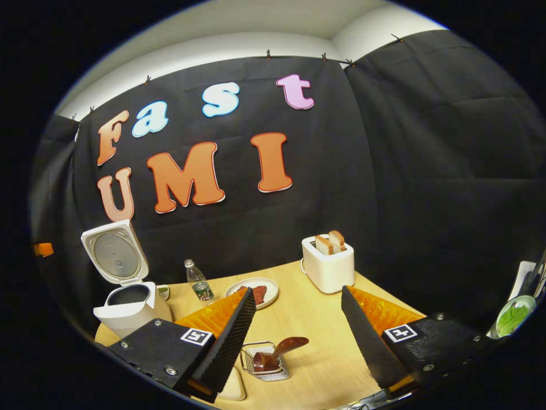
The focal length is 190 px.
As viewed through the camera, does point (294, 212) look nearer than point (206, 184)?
No

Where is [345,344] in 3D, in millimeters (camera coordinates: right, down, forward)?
(148, 356, 271)

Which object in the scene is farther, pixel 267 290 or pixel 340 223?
pixel 340 223

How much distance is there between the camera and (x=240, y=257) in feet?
2.78

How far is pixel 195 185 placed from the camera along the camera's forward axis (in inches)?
30.65

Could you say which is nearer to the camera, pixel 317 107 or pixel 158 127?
pixel 158 127

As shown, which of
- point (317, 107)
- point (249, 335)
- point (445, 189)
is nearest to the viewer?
point (249, 335)

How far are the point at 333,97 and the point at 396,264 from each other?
1.10 metres

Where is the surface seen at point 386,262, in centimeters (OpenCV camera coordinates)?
(61.3, 36.2, 81.8)

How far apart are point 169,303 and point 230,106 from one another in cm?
103.9

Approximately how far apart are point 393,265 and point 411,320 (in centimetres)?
94.3

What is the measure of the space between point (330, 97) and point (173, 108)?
846 millimetres

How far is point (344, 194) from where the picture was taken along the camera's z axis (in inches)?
35.20

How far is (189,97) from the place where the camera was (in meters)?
0.72

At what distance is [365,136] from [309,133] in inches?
13.60

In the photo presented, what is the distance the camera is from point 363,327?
0.251 ft

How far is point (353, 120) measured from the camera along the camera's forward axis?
0.86m

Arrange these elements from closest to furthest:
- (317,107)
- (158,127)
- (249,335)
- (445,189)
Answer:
(249,335), (445,189), (158,127), (317,107)

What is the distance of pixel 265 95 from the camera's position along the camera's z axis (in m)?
0.78

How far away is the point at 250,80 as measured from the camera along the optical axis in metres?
0.76

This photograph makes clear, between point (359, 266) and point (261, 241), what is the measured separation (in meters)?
0.60

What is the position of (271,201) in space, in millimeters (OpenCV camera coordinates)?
(-7, -19, 844)

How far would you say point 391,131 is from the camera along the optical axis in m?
0.69
